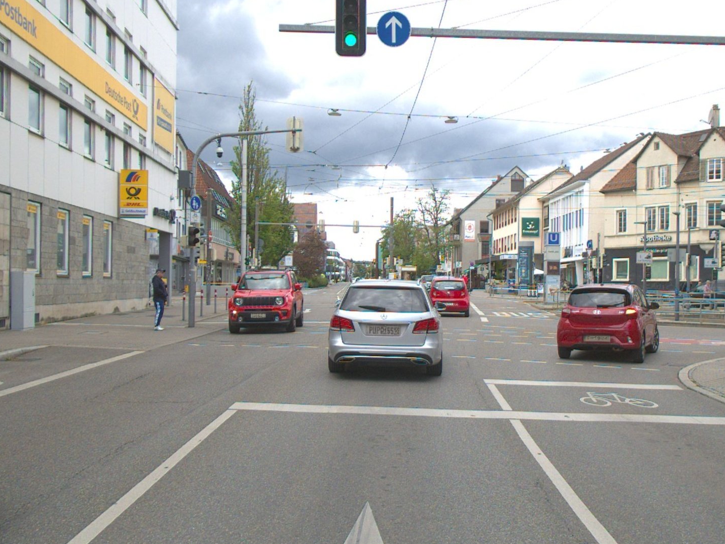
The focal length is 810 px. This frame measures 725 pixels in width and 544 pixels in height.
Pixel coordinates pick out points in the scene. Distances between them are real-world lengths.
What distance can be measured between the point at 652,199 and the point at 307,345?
2062 inches

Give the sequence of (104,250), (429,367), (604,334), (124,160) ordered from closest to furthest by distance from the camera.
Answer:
1. (429,367)
2. (604,334)
3. (104,250)
4. (124,160)

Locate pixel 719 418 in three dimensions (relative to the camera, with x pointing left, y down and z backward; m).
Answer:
(-4.23, 1.65, -9.48)

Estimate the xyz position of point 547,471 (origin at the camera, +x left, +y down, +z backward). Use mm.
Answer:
(-1542, 1578, -6719)

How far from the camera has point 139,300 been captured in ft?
112

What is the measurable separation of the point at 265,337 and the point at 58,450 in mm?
13692

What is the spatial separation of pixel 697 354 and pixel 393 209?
52241mm

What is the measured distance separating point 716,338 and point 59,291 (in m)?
19.1

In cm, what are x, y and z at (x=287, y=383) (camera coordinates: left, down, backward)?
(107, 152, -1166)

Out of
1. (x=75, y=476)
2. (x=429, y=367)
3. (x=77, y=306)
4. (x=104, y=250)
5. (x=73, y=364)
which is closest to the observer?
(x=75, y=476)

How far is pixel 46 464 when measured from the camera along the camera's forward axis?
6686 millimetres

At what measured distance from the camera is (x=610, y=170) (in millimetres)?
74134

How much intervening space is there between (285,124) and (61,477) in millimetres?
18870

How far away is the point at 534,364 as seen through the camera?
592 inches

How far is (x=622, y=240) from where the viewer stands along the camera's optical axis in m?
66.8

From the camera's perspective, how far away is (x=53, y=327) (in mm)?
22947

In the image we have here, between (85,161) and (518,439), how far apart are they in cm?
2238

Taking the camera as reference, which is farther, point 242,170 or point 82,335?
point 242,170

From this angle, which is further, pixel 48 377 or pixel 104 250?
pixel 104 250

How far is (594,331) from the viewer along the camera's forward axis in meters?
15.6

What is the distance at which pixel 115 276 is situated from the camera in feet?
100

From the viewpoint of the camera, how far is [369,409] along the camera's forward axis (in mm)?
9705

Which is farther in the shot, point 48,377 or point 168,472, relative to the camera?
point 48,377
